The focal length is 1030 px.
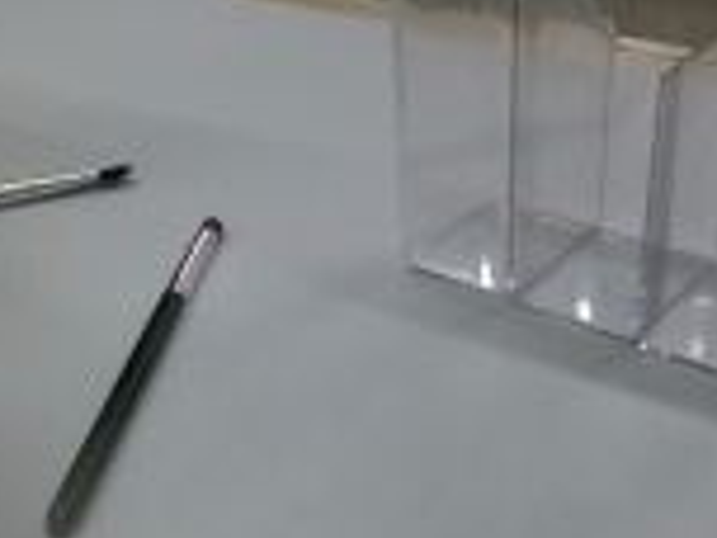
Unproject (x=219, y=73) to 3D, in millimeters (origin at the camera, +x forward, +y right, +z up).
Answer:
(507, -68, 95)

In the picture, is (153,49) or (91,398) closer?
(91,398)

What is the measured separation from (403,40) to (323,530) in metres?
0.141

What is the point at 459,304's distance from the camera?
0.315m

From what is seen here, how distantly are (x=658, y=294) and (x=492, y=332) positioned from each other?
49 millimetres

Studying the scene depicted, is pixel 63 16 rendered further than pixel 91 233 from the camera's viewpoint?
Yes

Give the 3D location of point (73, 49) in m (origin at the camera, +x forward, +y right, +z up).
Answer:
(0.548, -0.151, 0.115)

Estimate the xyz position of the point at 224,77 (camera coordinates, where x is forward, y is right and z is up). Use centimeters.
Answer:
(49.9, -6.5, 9.1)

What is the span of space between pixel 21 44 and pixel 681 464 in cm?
44.5

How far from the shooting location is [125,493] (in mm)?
249

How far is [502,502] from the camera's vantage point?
0.240 metres

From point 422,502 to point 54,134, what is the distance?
0.924 feet

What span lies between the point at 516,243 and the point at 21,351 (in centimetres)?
15.1

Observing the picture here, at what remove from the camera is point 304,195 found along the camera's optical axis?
15.15 inches

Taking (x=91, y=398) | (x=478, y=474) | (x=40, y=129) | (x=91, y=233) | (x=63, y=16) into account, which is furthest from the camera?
(x=63, y=16)

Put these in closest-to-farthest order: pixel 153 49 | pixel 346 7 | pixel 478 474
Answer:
1. pixel 478 474
2. pixel 153 49
3. pixel 346 7

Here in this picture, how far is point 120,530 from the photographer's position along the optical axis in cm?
23.9

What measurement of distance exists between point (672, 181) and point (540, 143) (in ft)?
0.125

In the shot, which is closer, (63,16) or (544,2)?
(544,2)

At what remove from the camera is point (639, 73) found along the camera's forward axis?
9.95 inches

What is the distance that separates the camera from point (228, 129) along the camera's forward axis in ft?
1.460

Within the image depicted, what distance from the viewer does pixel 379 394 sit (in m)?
0.279

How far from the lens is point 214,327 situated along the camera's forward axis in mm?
312
